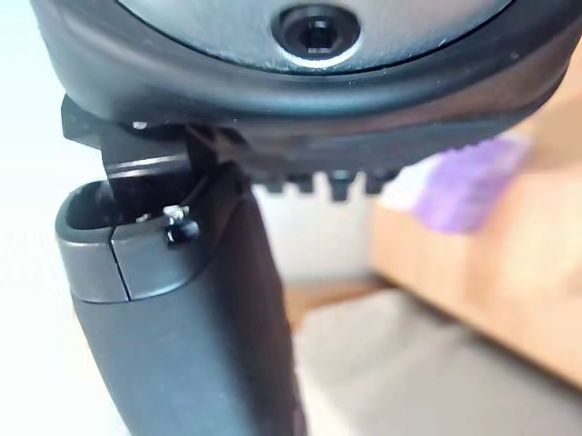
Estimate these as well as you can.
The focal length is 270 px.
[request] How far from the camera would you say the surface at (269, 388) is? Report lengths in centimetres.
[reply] around 7.5 cm
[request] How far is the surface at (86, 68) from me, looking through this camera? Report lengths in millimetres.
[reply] around 48 mm
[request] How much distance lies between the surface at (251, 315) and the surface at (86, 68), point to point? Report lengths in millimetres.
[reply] around 60 mm
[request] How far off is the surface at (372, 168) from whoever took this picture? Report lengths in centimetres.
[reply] around 8.0 cm
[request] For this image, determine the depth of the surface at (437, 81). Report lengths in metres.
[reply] around 0.048 m
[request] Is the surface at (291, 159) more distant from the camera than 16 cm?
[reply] nope
